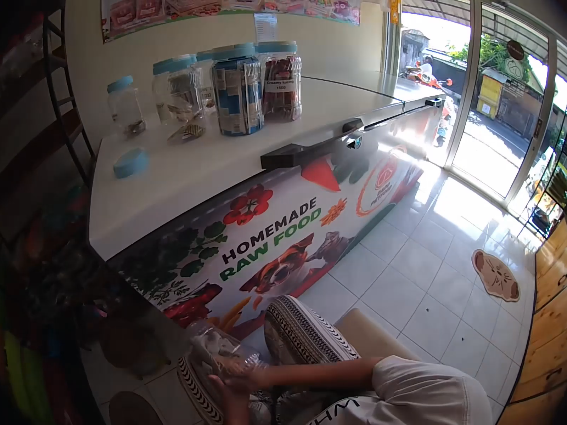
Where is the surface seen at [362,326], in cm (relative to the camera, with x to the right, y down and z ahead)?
(22.4, 32.6, 52.9)

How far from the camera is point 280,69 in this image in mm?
400

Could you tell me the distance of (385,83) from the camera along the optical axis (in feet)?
6.673

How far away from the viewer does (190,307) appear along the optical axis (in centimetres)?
50.5

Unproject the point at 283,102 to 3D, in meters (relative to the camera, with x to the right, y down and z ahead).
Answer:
(-0.001, -0.265, 0.479)

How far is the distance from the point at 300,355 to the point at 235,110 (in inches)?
22.79

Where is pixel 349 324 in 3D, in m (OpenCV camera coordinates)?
(0.189, 0.324, 0.548)

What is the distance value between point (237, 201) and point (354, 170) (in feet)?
1.459

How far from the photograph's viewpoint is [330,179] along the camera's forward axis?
63.1cm

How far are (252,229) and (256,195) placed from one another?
0.311 feet

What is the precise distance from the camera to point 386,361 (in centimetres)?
31.4

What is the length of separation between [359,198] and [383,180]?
21.9 centimetres

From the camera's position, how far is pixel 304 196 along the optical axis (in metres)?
0.590

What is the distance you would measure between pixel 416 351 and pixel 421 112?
1262 millimetres

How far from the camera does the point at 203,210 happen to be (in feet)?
1.284

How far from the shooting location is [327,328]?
1.655 ft

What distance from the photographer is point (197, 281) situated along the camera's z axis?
0.473 meters
